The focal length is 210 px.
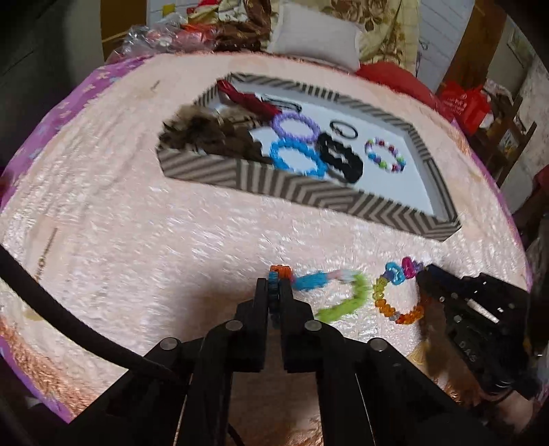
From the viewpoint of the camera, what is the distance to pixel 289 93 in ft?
0.964

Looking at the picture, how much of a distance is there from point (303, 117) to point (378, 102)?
0.304 meters

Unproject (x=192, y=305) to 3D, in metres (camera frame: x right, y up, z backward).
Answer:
(-0.058, -0.053, -0.134)

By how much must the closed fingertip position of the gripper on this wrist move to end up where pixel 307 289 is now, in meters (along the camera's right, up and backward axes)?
(0.025, -0.010, -0.023)

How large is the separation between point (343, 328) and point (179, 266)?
13.3 cm

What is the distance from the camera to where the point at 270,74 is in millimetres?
381

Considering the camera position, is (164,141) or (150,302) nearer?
(150,302)

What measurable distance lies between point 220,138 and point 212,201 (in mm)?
65

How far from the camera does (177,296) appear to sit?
0.442 ft

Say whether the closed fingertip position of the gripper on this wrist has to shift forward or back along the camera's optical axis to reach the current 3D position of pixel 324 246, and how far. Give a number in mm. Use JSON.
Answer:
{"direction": "forward", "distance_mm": 44}

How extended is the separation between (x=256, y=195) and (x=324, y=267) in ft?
0.289

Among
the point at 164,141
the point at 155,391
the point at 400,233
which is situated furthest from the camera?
the point at 400,233

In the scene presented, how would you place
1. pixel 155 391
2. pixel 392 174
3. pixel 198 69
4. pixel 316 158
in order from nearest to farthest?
pixel 155 391 → pixel 316 158 → pixel 392 174 → pixel 198 69

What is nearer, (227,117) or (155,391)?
(155,391)

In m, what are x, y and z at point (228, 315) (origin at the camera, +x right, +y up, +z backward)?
(-0.032, -0.059, -0.135)

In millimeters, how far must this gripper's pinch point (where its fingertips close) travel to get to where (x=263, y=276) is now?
25

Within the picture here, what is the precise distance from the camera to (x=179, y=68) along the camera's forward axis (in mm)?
365

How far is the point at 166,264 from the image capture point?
0.145 meters

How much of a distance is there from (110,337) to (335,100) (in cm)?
41.3

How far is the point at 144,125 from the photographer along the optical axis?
23.1 centimetres

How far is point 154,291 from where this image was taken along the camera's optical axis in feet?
0.436

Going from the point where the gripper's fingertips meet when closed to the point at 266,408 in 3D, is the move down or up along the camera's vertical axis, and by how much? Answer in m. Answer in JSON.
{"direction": "down", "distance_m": 0.084}

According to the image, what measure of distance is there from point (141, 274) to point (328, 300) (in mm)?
145

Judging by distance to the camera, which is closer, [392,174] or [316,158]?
[316,158]

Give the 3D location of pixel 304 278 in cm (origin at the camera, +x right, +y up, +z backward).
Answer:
(2.3, -3.6, -15.7)

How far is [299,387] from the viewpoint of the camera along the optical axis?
0.376 feet

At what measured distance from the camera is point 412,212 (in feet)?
0.554
